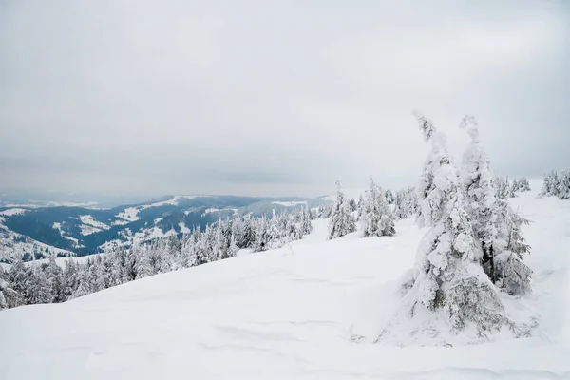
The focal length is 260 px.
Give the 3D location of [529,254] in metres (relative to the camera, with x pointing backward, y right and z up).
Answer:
(-8.48, 8.12, -2.13)

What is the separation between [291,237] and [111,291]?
54.8 m

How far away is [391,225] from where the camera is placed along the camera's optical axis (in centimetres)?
3167

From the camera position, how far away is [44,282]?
54.0 metres

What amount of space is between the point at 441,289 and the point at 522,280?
2.55 metres

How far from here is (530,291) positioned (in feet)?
23.7

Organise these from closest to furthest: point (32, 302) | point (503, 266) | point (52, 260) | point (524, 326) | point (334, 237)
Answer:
point (524, 326)
point (503, 266)
point (334, 237)
point (32, 302)
point (52, 260)

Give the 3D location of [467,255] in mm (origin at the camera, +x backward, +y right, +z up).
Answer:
(-6492, 4645, -1653)

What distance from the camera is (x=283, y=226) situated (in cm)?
7906

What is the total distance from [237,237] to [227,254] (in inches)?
515

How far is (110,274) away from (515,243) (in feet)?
243

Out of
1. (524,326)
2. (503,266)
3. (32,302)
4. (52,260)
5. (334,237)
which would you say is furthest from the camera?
(52,260)

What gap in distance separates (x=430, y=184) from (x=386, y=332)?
13.7 feet

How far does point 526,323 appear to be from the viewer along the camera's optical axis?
6164 mm

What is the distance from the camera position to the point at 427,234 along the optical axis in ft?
23.7

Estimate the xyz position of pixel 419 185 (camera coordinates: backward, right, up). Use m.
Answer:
(-7.32, 3.85, 0.12)

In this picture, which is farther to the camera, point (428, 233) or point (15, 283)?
point (15, 283)

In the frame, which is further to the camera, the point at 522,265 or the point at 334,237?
the point at 334,237

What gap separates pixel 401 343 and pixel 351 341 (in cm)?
118

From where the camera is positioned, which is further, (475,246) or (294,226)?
(294,226)

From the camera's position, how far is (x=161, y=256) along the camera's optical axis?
6975cm

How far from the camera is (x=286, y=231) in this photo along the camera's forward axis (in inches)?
2813

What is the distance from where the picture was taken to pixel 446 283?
673 cm
